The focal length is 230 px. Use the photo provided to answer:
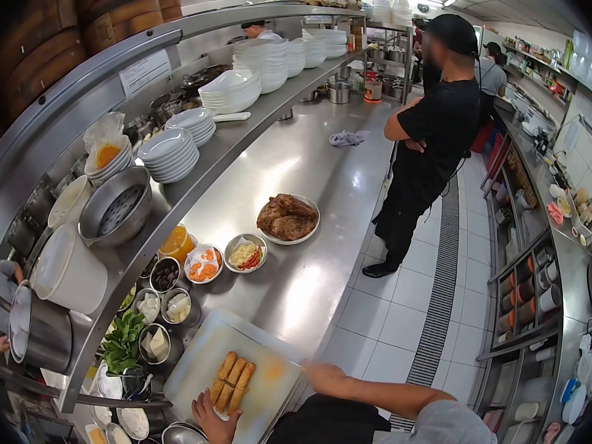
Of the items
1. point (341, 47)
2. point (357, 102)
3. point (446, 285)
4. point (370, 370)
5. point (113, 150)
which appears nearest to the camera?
point (113, 150)

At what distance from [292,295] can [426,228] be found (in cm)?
170.2

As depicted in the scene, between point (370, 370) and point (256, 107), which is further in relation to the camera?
point (370, 370)

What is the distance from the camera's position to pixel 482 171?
7.395 feet

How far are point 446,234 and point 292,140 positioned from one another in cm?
162.7

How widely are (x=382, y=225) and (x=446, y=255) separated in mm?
980

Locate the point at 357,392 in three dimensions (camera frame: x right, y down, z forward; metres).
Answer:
(0.131, 0.367, 0.374)

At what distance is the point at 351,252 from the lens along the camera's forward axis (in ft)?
2.558

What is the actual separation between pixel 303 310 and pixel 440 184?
0.778 metres

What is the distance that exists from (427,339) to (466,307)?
0.447 m

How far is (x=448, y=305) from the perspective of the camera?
1399mm

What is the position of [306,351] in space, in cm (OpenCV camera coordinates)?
(2.8, 37.0, 57.5)

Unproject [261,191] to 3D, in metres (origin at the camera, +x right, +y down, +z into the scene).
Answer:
(-0.249, -0.221, 1.599)

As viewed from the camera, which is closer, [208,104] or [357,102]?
[208,104]

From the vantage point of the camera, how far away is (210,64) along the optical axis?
2715 mm

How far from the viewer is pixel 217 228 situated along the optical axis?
68.35 inches

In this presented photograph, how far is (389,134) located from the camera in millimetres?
780

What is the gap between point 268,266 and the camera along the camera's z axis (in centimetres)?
79.0

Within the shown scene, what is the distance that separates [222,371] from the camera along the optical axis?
52.8 cm

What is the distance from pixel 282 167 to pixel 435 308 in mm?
1570

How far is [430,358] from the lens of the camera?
1196mm

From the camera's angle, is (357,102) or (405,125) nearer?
(405,125)

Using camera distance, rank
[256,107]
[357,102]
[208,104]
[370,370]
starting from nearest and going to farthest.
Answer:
[208,104] → [256,107] → [370,370] → [357,102]
